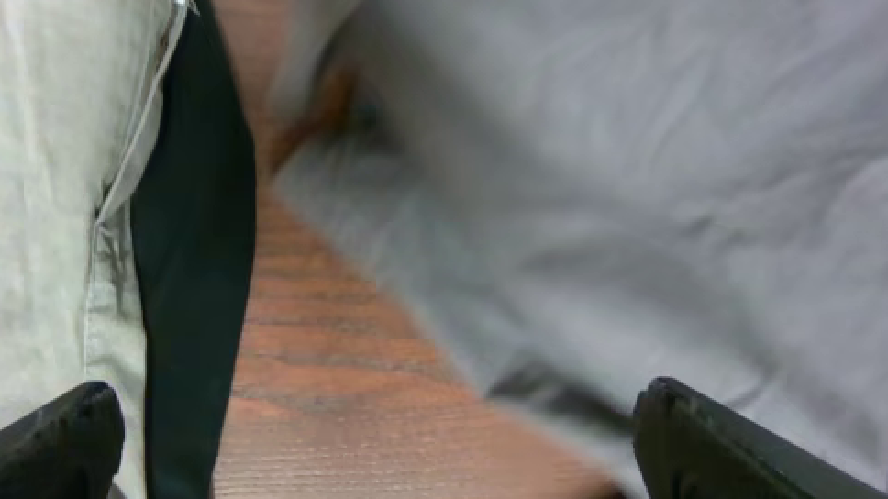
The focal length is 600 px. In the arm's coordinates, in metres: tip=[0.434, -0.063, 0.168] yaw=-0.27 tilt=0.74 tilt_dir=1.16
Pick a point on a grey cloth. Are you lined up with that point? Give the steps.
Grey cloth: at (639, 180)
Going straight down, the gripper lands at: (327, 383)
Gap right in the image ≈ 0.154 m
Gap up in the image ≈ 0.099 m
Image right, in the arm's axes = (cos(yaw), sin(yaw)) = (cos(-0.27), sin(-0.27)) = (0.964, -0.267)
Image up, in the arm's axes = (-sin(yaw), cos(yaw)) = (0.267, 0.964)
Move = gap right · image right + gap up · image up = 0.154 · (0.964, -0.267) + 0.099 · (0.267, 0.964) = (0.175, 0.054) m
Target = tip + move = (0.434, -0.063) + (0.175, 0.054) = (0.609, -0.009) m
Distance to move = √(0.175² + 0.054²) = 0.183 m
Lined up (within 0.02 m)? 0.183 ≥ 0.02, so no
